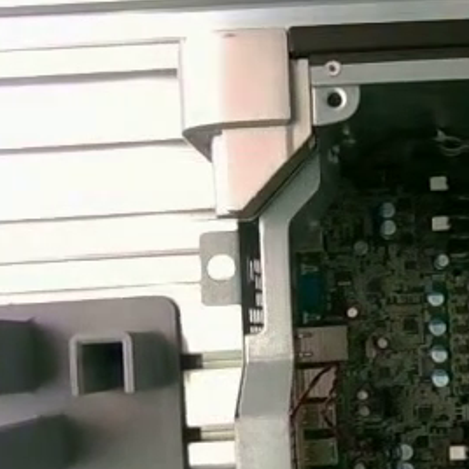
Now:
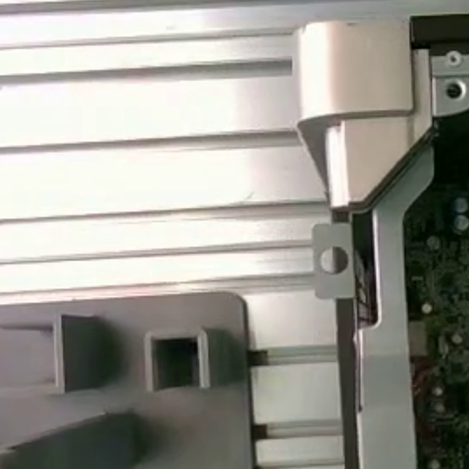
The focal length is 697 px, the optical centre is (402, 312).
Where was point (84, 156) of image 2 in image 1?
[19, 161]
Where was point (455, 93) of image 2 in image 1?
[336, 102]
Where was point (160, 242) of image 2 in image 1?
[93, 246]
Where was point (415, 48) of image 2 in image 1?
[294, 58]
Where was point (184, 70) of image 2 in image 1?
[118, 76]
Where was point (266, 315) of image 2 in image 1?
[201, 319]
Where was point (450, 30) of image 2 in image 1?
[328, 40]
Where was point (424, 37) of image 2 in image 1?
[303, 47]
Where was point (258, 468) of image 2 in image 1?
out of view
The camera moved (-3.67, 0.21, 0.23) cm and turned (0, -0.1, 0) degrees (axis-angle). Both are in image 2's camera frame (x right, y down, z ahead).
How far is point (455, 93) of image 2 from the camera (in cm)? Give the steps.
Same point in image 1: (336, 102)
Lens distortion: small
With the camera's turn undone = (336, 102) rotated by (0, 0.1, 0) degrees = (337, 102)
Parallax in x = 337 - 455 = -118 px
Pixels from centre = 337 - 402 = -65 px
Depth = (focal length * move right - pixels from centre * move ahead) / parallax = (697 * (-3.67) - (-65) * 0.23) / (-118) = (-2557.99 - (-14.95)) / (-118) = -2543.04 / (-118) = 21.6 cm
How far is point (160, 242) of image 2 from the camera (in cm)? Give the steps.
Same point in image 1: (93, 246)
Lens distortion: small
With the camera's turn undone = (93, 246) rotated by (0, 0.1, 0) degrees = (94, 246)
Parallax in x = 94 - 160 = -66 px
Pixels from centre = 94 - 402 = -308 px
Depth = (focal length * move right - pixels from centre * move ahead) / parallax = (697 * (-3.67) - (-308) * 0.23) / (-66) = (-2557.99 - (-70.84)) / (-66) = -2487.15 / (-66) = 37.7 cm
